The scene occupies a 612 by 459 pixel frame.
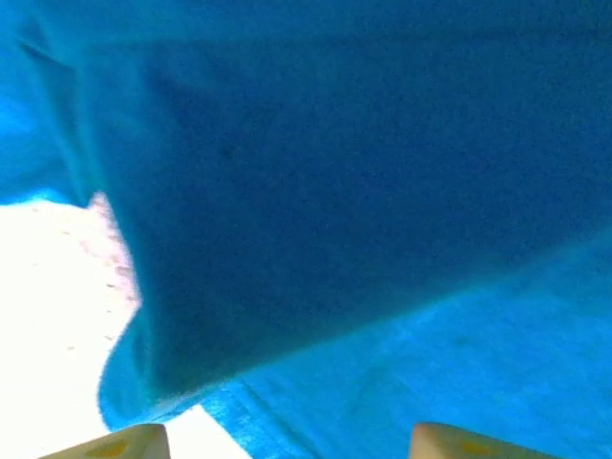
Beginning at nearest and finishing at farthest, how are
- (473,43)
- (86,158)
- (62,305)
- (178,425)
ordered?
(473,43) → (86,158) → (62,305) → (178,425)

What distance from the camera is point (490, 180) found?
0.10 meters

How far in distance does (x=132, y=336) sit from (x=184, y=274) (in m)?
0.03

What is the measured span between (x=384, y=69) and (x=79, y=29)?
55 mm

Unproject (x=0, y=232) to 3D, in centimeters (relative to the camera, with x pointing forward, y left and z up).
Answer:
(12.4, 7.7, -0.1)

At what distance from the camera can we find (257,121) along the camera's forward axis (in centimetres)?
9.8

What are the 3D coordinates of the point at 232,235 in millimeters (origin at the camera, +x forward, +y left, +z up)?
(112, 16, -1)

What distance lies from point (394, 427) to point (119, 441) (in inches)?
3.46

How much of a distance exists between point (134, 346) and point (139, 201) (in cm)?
4.5

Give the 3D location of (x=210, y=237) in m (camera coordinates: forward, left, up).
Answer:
(0.113, 0.021, -0.002)

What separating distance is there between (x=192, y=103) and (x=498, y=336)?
86 mm

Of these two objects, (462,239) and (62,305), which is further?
(62,305)

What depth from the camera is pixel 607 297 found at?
109 millimetres

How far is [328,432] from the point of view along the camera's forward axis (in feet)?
0.49

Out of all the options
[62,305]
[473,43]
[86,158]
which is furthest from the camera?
[62,305]

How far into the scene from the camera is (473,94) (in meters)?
0.09

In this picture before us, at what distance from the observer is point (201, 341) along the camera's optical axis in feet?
0.41

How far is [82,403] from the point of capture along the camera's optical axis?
0.16 meters

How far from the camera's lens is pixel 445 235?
0.10 metres

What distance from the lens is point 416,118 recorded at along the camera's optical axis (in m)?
0.09

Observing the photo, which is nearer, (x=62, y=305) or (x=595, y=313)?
(x=595, y=313)

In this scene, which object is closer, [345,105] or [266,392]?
[345,105]

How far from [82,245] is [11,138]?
0.03 meters
